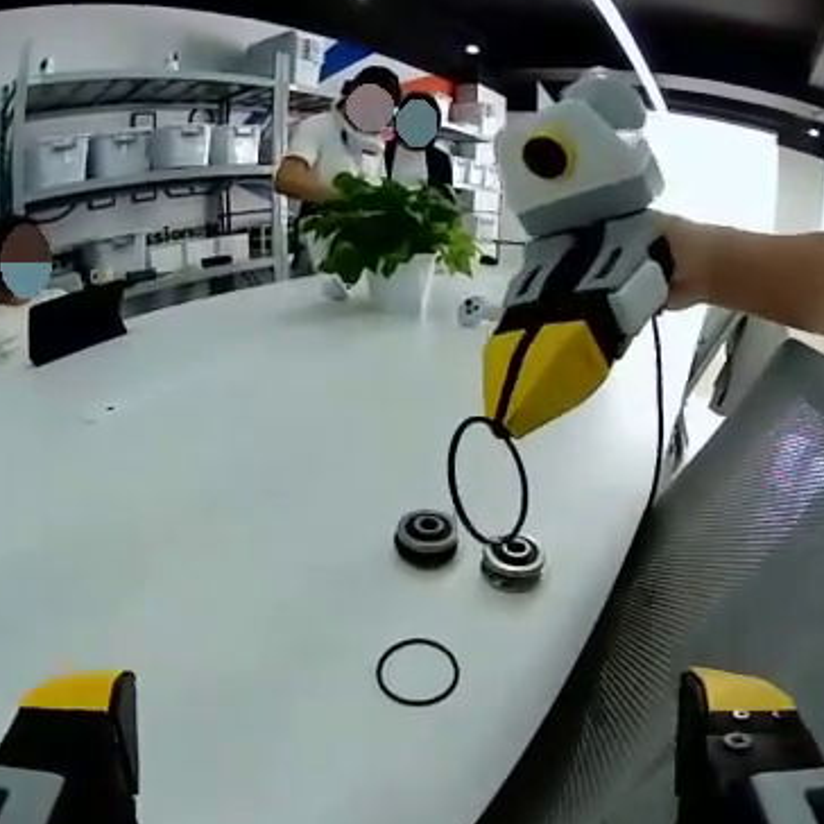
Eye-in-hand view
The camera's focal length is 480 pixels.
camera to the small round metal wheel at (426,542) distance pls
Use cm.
Depth: 31.3 centimeters.
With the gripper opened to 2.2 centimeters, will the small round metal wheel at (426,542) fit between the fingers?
No
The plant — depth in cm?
86.9 centimeters, roughly.
